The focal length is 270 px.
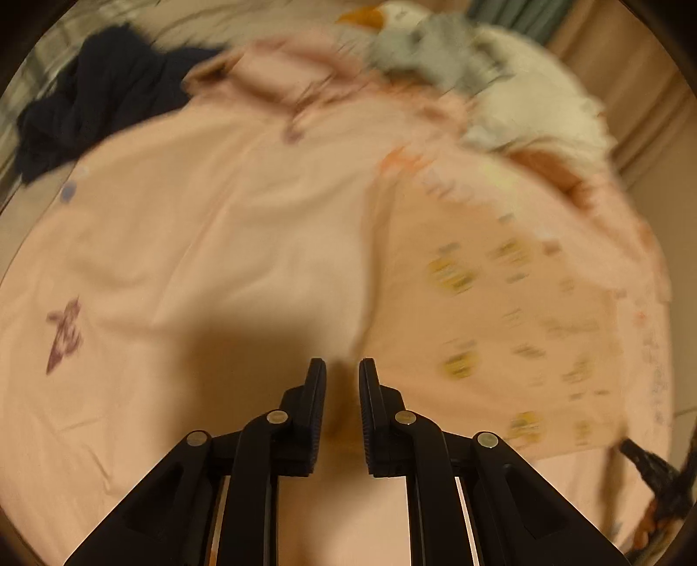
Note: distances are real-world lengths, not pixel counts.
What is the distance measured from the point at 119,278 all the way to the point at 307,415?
17.0 centimetres

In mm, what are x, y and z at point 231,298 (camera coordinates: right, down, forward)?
(-72, 0, 157)

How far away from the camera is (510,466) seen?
5.4 centimetres

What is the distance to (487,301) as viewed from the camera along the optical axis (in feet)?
0.687

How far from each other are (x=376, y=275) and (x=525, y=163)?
369mm

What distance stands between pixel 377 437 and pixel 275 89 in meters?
0.314

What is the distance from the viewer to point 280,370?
0.493ft

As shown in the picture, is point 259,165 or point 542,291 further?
point 542,291

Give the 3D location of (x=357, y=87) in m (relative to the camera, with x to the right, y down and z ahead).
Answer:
(0.017, -0.310, 0.305)

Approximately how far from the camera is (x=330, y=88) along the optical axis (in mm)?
263

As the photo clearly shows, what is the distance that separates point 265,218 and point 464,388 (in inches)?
7.44

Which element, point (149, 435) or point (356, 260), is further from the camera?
point (356, 260)

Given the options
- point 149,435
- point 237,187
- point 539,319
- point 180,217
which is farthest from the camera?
point 539,319

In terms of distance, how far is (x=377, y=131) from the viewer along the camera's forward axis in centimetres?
26.8

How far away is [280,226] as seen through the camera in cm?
18.5

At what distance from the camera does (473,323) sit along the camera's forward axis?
19.7cm

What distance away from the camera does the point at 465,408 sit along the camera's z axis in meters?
0.166
